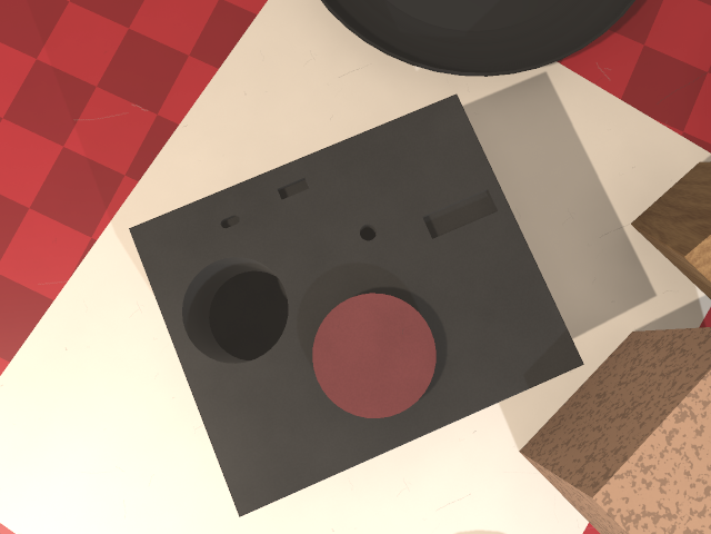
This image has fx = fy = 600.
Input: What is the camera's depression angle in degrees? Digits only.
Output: 82
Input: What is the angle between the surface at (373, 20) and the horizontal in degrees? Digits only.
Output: 16
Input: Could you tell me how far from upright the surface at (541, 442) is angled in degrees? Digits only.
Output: 0
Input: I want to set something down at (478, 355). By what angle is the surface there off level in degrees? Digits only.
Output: 0
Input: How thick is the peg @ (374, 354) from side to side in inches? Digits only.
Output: 2.0
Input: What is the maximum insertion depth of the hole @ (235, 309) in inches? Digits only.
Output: 1.9
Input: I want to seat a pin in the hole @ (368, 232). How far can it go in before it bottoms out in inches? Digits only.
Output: 0.3
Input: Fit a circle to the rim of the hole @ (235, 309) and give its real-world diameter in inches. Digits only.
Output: 1.8
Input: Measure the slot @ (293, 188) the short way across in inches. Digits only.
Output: 0.2
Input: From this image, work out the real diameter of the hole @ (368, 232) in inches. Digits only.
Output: 0.3
